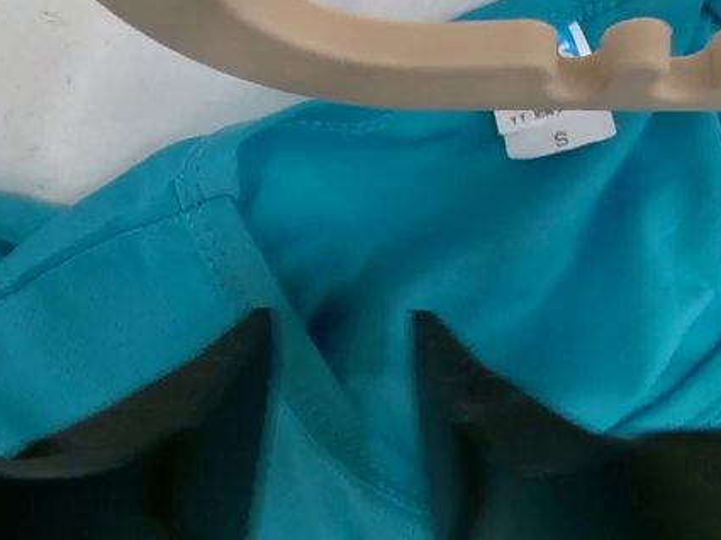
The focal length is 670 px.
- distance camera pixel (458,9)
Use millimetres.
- about 158 mm
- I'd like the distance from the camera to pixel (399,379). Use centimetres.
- about 15.7 cm
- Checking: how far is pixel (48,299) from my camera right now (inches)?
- about 6.2 in
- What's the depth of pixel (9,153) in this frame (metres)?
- about 0.169 m
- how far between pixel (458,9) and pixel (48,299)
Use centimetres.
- about 12.0 cm
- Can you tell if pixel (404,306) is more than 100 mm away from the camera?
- yes
